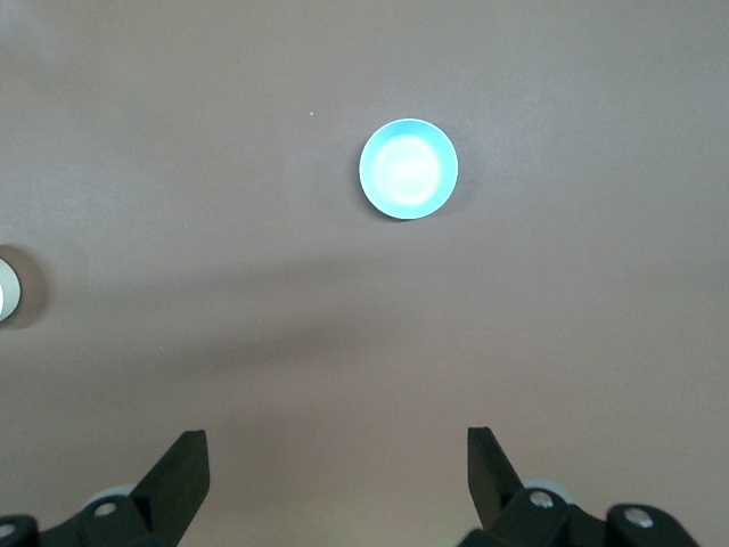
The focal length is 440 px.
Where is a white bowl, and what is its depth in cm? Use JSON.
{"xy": [8, 287], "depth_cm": 57.4}
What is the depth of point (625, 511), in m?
0.097
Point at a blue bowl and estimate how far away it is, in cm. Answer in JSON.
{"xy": [409, 168], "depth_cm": 57.4}
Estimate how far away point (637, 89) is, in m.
0.553
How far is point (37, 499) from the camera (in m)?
0.664
